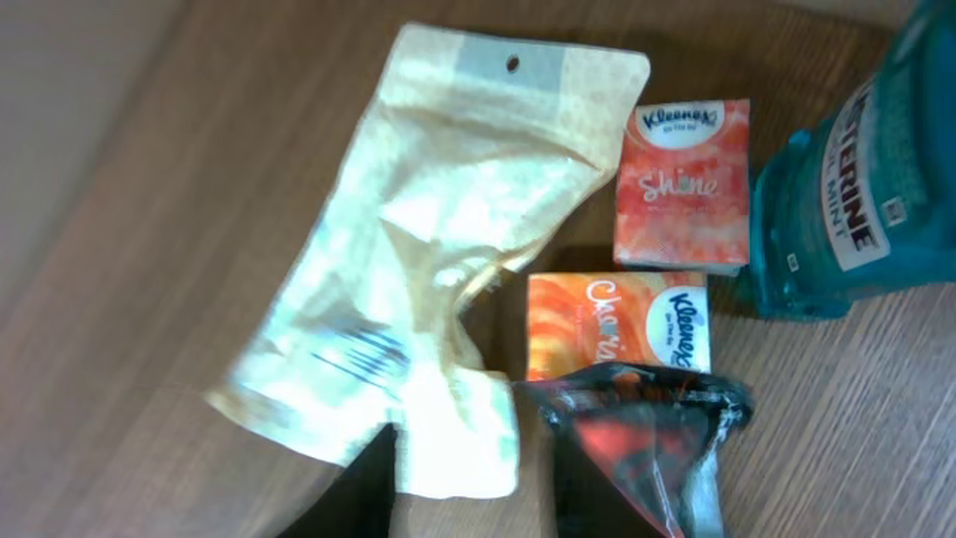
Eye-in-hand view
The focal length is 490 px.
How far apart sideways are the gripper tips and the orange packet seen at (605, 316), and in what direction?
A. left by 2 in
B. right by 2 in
B
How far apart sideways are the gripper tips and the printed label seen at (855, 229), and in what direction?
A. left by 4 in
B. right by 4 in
B
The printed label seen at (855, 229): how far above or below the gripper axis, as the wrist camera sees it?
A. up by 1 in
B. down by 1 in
A
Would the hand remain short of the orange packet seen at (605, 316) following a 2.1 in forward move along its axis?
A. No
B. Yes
B
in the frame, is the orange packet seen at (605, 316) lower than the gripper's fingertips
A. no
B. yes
A
